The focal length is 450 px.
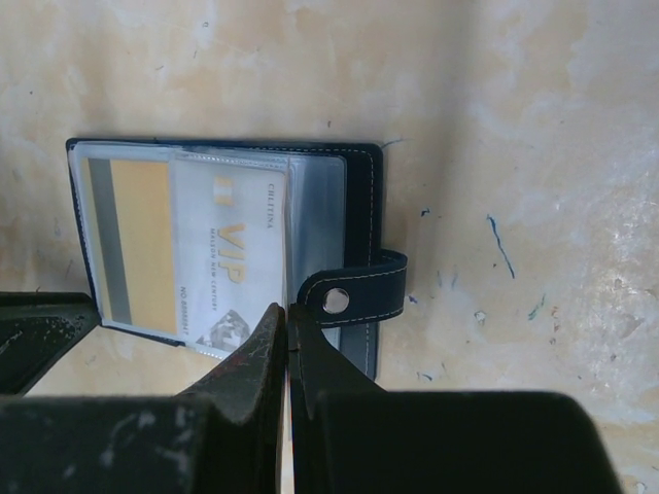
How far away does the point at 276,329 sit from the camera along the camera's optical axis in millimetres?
116

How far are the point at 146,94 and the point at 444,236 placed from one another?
143 mm

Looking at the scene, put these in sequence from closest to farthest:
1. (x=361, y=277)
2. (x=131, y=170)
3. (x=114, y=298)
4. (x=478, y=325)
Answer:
(x=361, y=277) < (x=478, y=325) < (x=131, y=170) < (x=114, y=298)

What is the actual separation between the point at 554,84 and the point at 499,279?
0.220 feet

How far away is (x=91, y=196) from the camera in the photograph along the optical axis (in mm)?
205

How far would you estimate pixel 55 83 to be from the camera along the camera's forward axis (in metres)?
0.212

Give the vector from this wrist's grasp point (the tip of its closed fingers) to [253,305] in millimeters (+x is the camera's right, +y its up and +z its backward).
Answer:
(-19, -3, -39)

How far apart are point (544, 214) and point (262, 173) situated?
101 millimetres

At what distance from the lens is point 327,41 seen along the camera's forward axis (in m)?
0.163

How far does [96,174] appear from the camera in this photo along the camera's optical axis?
0.200 metres

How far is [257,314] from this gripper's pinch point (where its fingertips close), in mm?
44

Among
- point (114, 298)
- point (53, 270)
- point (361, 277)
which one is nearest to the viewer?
point (361, 277)

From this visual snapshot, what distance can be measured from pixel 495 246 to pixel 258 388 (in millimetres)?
113

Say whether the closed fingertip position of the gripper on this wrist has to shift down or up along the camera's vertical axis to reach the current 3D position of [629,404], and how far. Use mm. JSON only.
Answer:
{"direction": "down", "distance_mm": 34}

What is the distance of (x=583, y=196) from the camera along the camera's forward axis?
14.9 cm

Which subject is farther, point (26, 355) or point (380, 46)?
point (26, 355)

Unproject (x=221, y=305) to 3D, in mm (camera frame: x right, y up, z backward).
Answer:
(-48, -26, -195)

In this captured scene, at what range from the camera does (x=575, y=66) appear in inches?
5.53

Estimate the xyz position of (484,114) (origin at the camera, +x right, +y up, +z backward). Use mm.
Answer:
(52, 44, -152)

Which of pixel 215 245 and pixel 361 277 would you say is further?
pixel 215 245

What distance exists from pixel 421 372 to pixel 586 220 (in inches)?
3.30

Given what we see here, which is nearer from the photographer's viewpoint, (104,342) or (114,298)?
(114,298)

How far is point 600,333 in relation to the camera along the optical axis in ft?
0.520

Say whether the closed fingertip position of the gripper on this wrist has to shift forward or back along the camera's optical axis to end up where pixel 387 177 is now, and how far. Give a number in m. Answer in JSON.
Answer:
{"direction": "forward", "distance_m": 0.021}

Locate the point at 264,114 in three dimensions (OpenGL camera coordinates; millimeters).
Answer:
(-27, 54, -179)

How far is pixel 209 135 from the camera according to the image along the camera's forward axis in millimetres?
190
